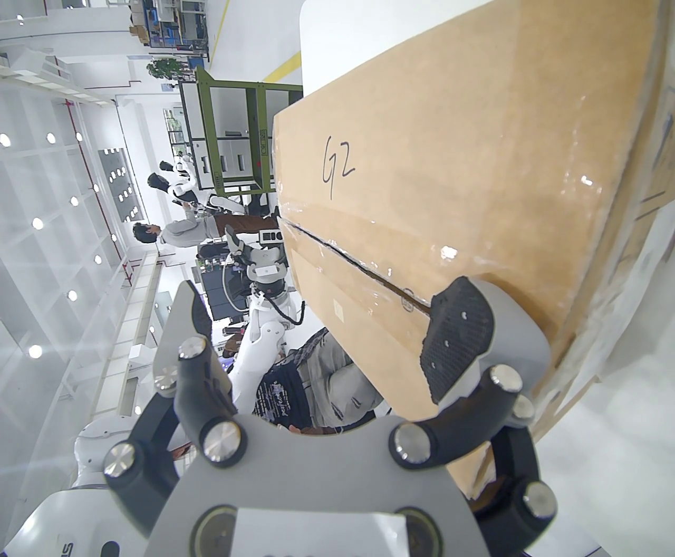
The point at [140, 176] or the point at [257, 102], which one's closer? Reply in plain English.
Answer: I'd say the point at [257, 102].
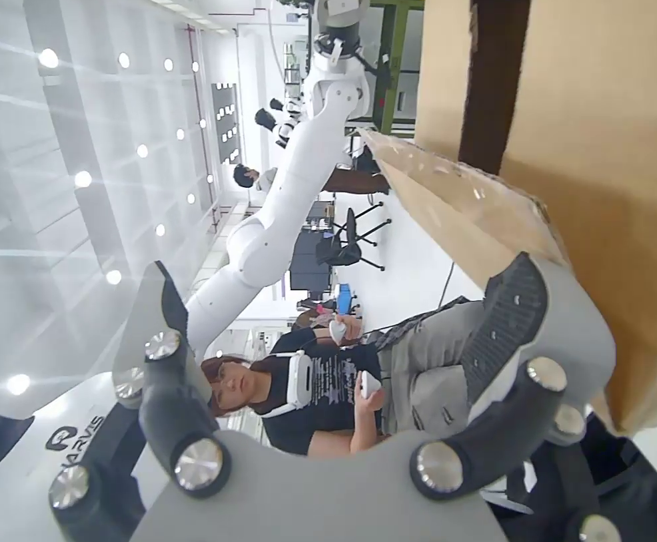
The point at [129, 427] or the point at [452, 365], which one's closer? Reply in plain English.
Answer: I'd say the point at [129, 427].
